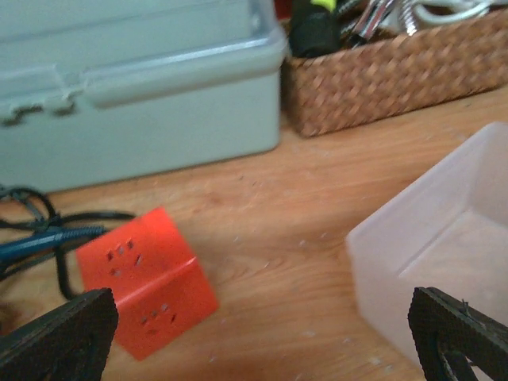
How much more must the gripper move forward for its fingers to be level with the grey toolbox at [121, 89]?
About 19.1 centimetres.
Please estimate how far the wicker basket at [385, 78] lies ahead of the gripper tips along its pointing axis.
About 25.8 centimetres.
Q: lateral offset of the wicker basket from the end effector's fingertips.
12.3 centimetres to the right.
What planar move lines the claw up with the grey toolbox, no forward motion?
11.6 centimetres to the left, then 4.1 centimetres up.
